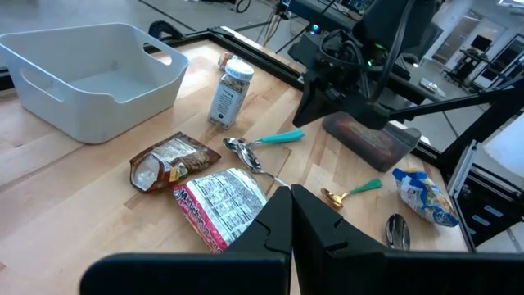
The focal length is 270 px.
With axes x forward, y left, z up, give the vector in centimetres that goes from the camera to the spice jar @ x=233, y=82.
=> (40.9, 4.7, 10.4)
